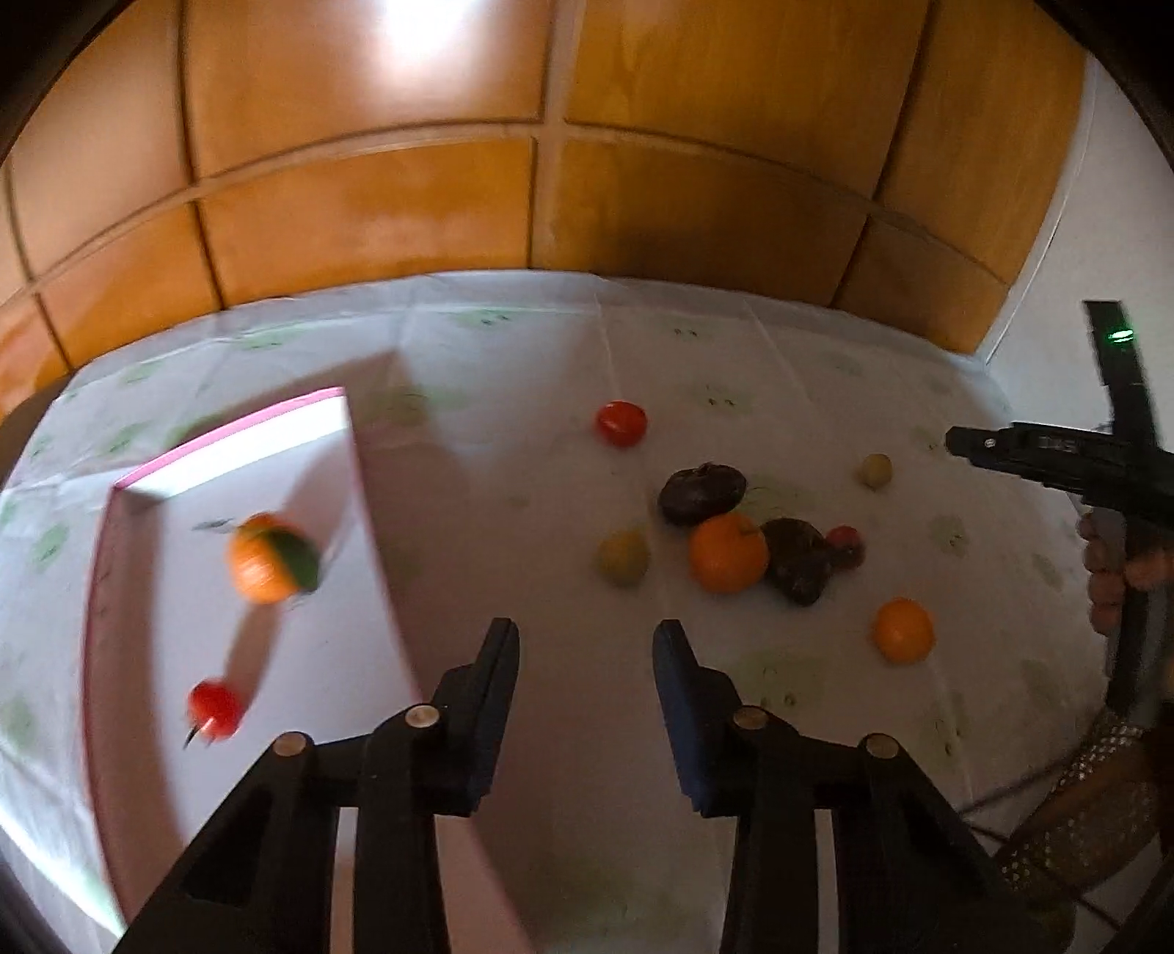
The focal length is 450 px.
What distance is there between the blurred orange-and-green fruit at x=272, y=558 and the yellow-green fruit at x=624, y=558 in cm? Leave out the unit.
=> 15.7
Planning a pinch grasp on the red tomato: how wide is it in cm? Leave out the unit.
=> 3.1
From the camera, how far is the yellow-green fruit at x=624, y=558 in cm? Leave out the unit.
=> 20.3
